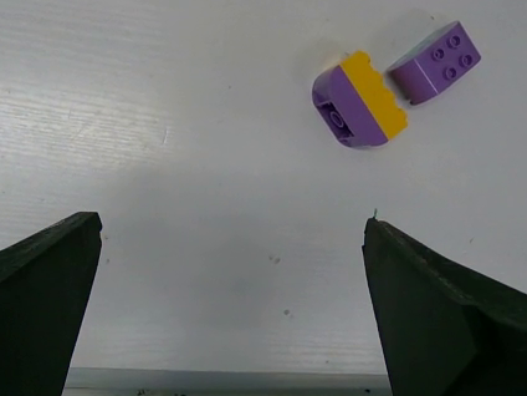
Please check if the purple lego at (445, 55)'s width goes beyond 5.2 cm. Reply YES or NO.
NO

